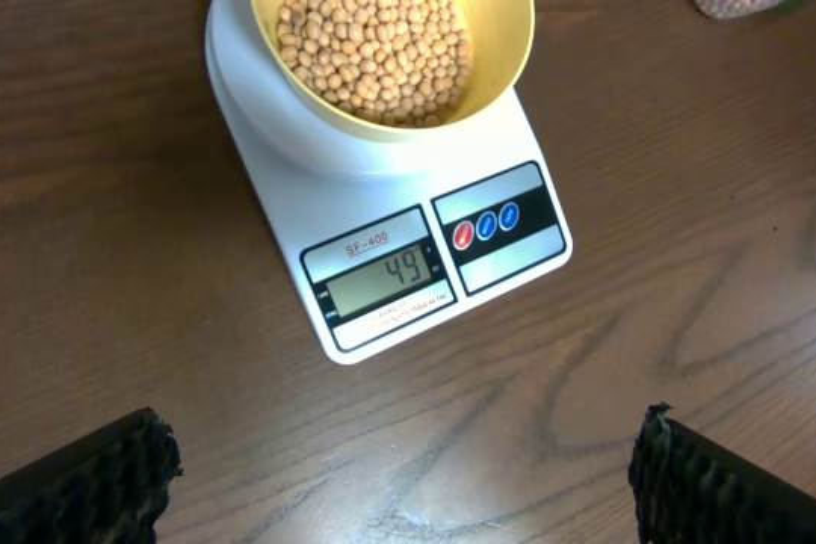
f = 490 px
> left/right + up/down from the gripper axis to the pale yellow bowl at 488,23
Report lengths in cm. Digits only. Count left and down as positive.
[-3.9, -7.6]
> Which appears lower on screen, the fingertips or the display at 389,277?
The fingertips
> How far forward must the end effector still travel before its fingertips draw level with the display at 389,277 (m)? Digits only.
0.153
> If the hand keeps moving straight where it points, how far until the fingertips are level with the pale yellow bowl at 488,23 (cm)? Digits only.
19.4
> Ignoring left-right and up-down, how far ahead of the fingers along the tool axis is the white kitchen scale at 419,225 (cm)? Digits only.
16.8
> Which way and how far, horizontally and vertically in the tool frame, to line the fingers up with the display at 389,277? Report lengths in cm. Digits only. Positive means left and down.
[0.9, 4.0]
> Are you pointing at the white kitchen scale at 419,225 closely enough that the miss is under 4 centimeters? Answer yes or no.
Yes
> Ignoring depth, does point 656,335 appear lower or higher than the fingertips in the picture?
Higher
